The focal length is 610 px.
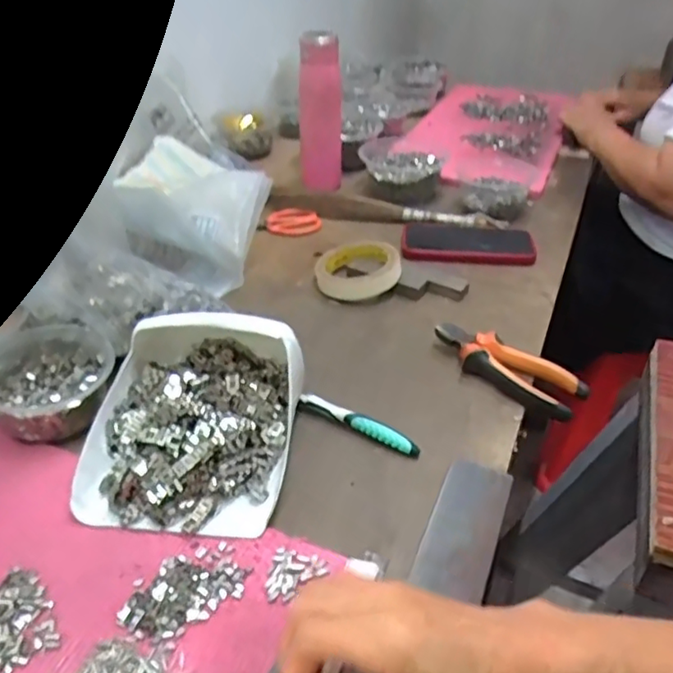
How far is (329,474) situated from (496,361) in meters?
0.198

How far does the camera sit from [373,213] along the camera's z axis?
0.853 meters

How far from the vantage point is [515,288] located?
72.9 cm

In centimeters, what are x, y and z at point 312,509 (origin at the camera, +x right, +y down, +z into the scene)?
(-1.8, 13.0, 46.0)

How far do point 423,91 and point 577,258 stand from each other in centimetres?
48.3

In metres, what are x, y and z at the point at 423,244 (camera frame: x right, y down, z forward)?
(0.116, -0.124, 0.820)

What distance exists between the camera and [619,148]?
101.1cm

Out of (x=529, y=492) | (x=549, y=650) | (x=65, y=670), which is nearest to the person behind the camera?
(x=549, y=650)

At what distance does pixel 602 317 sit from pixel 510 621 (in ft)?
3.207

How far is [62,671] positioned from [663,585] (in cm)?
44.8

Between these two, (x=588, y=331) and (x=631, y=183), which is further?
(x=588, y=331)

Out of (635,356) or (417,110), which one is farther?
(417,110)

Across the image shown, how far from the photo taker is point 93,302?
59.2cm

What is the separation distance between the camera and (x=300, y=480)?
1.575ft

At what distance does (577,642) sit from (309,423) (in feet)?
0.928

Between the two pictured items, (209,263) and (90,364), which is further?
(209,263)

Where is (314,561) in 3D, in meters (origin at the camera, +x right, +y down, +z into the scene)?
(-0.015, 0.151, 0.410)

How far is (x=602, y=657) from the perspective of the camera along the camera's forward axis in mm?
299

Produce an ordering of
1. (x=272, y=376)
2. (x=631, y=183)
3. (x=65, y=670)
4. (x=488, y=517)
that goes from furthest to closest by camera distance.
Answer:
(x=631, y=183)
(x=272, y=376)
(x=488, y=517)
(x=65, y=670)

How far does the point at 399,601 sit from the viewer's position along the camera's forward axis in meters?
0.296

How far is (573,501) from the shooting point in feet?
2.817

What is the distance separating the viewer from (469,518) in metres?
0.445

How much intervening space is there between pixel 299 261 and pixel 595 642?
22.02 inches
